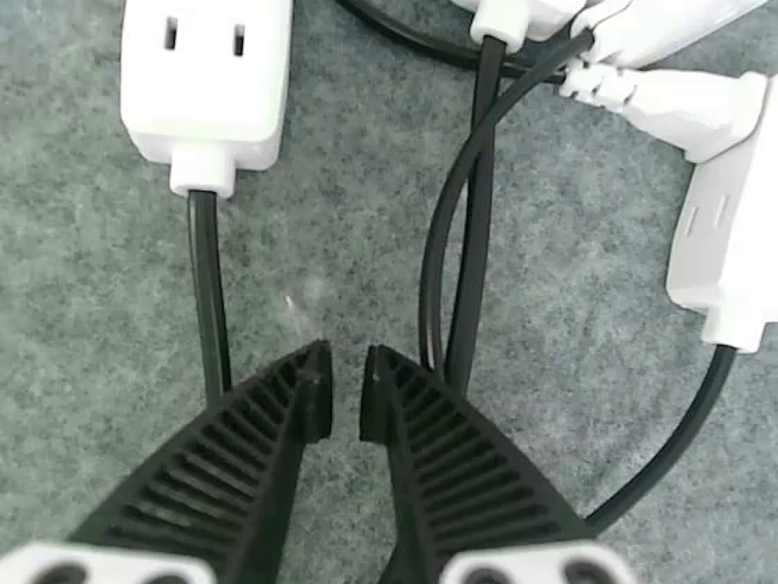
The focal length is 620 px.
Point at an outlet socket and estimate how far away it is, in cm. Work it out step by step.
Pixel: (207, 46)
Opposite edges: (121, 54), (288, 65)
Apparent size = √((288 - 121)² + (65 - 54)²) = 167 px
True size ≈ 3.0 cm
Distance from the camera = focal length · true size / apparent size = 620 · 3.0 / 167 = 11.1 cm
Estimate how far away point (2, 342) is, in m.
0.128
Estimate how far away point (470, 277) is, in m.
0.131
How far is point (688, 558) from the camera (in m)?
0.147
